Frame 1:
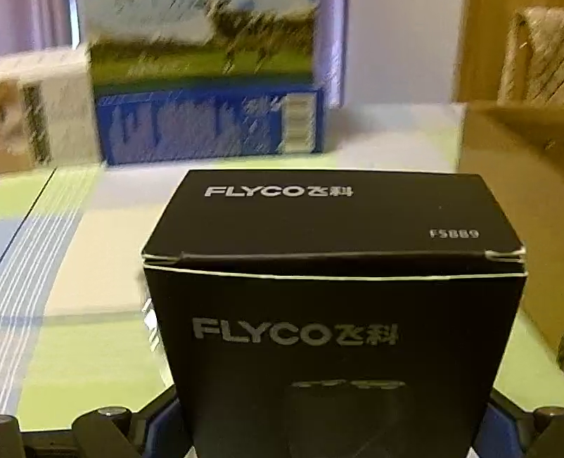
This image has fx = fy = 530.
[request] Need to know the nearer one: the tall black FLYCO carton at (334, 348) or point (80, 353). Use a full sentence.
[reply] Between the tall black FLYCO carton at (334, 348) and point (80, 353), the lens is nearest to the tall black FLYCO carton at (334, 348).
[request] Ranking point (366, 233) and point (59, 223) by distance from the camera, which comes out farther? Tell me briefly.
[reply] For point (366, 233) versus point (59, 223), the deeper object is point (59, 223).
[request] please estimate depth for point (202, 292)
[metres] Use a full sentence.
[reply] Relative to the camera, point (202, 292) sits at a depth of 0.094 metres.
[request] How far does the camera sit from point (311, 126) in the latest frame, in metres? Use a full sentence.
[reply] The z-distance from the camera to point (311, 126) in the latest frame is 0.649 metres.
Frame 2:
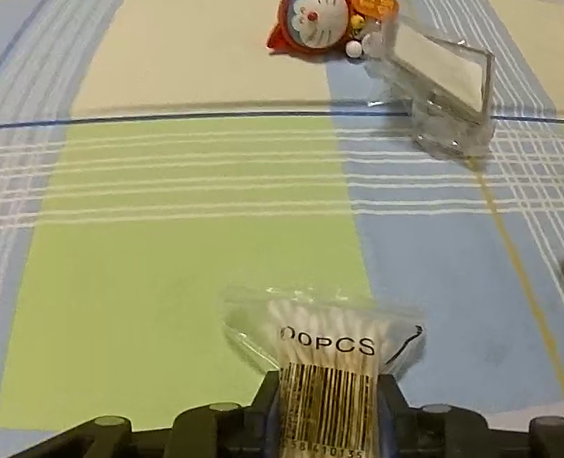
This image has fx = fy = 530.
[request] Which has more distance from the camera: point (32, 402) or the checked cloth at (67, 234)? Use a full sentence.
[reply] Comparing how far the checked cloth at (67, 234) and point (32, 402) are from the camera, the farther is the checked cloth at (67, 234).
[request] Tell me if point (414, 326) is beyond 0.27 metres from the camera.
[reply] no
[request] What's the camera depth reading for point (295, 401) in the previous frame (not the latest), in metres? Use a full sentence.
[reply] Relative to the camera, point (295, 401) in the previous frame (not the latest) sits at a depth of 0.106 metres.
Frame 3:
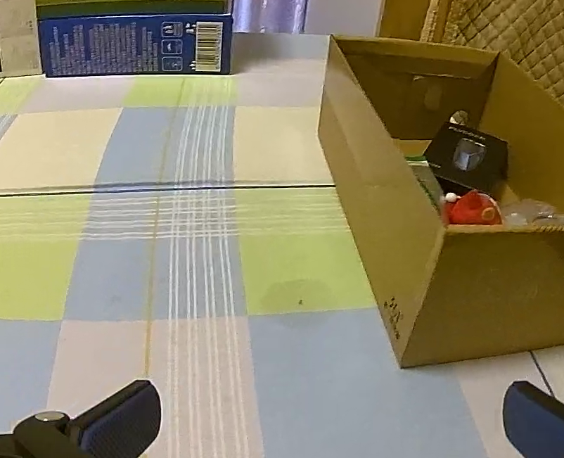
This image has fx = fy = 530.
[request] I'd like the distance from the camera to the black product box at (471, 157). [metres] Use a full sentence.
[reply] From the viewpoint of this photo, the black product box at (471, 157) is 0.526 metres away.
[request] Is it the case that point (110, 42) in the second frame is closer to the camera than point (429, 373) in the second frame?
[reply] no
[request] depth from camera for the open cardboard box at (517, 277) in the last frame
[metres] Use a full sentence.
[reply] The distance between the lens and the open cardboard box at (517, 277) in the last frame is 0.320 metres.
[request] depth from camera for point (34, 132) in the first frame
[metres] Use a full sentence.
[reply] Point (34, 132) in the first frame is at a depth of 0.613 metres.
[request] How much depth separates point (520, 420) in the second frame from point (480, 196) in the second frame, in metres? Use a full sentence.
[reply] Taking point (520, 420) in the second frame as the reference, point (480, 196) in the second frame is farther away by 0.075 metres.
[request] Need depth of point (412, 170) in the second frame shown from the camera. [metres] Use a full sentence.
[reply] Point (412, 170) in the second frame shown sits 0.257 metres from the camera.
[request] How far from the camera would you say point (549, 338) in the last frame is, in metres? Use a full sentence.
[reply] The distance from the camera to point (549, 338) in the last frame is 0.377 metres.
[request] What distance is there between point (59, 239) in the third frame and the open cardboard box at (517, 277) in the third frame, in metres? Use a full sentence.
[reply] The vector from point (59, 239) in the third frame to the open cardboard box at (517, 277) in the third frame has a length of 0.386 metres.
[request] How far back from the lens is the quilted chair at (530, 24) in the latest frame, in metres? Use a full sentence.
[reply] Measured from the camera, the quilted chair at (530, 24) in the latest frame is 0.857 metres away.
